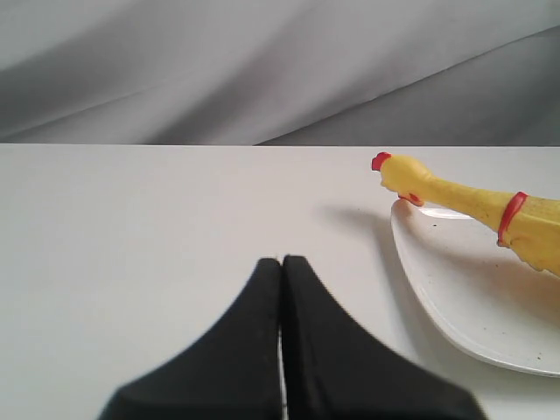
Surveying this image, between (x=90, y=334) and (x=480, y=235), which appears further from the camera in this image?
(x=480, y=235)

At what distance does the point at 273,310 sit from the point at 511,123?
34.28 inches

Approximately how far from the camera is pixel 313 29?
0.732 metres

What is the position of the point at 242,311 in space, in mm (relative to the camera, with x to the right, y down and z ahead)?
(-7, 24, 86)

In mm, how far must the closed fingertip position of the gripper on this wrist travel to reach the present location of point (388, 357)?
54

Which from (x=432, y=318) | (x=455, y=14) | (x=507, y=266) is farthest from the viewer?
(x=455, y=14)

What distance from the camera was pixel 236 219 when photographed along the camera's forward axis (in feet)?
1.519

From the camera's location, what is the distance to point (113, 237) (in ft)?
1.415

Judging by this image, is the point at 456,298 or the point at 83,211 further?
the point at 83,211

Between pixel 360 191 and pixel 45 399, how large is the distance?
1.216 feet

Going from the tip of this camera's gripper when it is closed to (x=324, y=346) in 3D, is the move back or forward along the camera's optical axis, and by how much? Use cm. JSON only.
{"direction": "back", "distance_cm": 4.7}

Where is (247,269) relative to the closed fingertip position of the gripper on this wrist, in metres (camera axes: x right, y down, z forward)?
(-0.030, 0.039, 0.271)

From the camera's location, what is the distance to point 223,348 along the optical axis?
0.071 meters

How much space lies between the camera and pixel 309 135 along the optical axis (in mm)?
829

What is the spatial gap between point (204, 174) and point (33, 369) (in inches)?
11.78

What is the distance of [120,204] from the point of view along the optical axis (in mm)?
487

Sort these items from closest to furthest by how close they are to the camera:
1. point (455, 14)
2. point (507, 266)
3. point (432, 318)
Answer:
point (432, 318) < point (507, 266) < point (455, 14)

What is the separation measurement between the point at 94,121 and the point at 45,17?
0.180m

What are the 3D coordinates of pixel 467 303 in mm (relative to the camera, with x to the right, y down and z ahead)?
(154, 91, 353)

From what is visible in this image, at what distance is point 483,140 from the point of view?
84.3cm

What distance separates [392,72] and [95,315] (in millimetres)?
640

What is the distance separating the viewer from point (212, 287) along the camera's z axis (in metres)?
0.370

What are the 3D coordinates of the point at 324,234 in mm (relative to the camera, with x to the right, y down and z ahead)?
(47, 45, 439)

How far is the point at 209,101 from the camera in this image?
2.561 ft

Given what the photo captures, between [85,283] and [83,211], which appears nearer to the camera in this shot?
[85,283]

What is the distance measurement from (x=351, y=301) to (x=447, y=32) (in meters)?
0.581

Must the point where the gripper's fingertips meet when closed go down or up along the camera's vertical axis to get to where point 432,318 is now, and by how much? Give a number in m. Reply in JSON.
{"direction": "down", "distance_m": 0.063}
